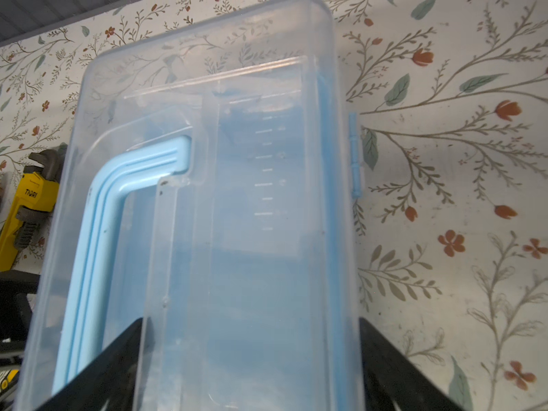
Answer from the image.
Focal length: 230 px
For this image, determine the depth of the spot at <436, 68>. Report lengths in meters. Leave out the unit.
0.209
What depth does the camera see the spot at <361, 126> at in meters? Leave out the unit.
0.212
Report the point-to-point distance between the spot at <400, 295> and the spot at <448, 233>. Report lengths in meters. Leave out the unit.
0.055
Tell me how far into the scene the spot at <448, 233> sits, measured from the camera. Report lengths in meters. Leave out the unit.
0.183
